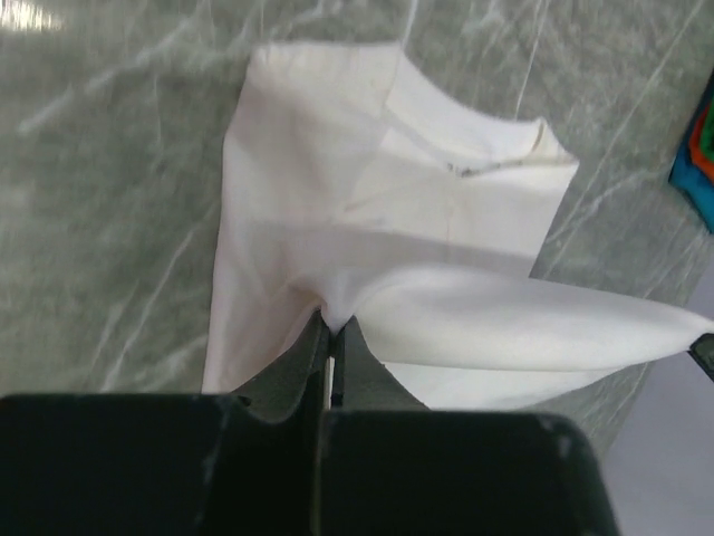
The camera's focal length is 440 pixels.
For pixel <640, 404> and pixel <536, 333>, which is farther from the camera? pixel <640, 404>
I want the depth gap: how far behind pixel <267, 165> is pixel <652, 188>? approximately 22.9 cm
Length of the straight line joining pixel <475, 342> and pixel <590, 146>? approximately 28.2 cm
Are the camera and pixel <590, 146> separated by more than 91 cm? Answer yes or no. no
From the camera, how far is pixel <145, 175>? approximately 19.8 cm
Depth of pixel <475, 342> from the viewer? approximately 17.5 cm
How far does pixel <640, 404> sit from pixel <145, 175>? approximately 78.7 cm
